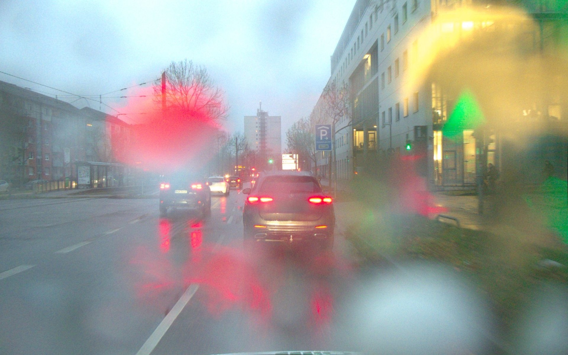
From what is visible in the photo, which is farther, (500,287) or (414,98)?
(414,98)

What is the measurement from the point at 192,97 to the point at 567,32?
43221 mm

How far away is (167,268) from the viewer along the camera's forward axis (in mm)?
7866

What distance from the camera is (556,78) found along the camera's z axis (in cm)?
3279

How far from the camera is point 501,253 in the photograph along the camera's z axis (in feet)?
23.6

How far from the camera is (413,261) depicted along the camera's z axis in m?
7.49

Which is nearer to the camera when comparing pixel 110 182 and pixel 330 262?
pixel 330 262

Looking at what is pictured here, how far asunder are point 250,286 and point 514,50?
5607mm

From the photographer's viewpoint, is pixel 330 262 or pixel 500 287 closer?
pixel 500 287

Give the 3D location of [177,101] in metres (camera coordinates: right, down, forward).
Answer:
(-9.84, -6.16, 42.34)

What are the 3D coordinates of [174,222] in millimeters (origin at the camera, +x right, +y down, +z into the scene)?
(-4472, 1805, 18699)

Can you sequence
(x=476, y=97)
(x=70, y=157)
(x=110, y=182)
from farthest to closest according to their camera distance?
1. (x=110, y=182)
2. (x=70, y=157)
3. (x=476, y=97)

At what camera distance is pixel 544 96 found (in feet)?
105

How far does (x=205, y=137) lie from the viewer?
193 ft

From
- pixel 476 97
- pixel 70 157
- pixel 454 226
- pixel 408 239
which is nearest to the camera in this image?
pixel 408 239

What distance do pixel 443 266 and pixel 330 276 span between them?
2.30 m

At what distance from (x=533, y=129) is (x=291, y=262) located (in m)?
28.8

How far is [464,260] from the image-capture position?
7169 millimetres

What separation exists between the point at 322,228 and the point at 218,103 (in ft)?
123

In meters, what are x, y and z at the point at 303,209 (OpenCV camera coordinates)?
(0.28, 0.61, 8.80)

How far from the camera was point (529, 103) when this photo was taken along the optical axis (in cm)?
3202

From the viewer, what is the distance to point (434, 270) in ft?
22.4

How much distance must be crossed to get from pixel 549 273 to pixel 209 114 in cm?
3790
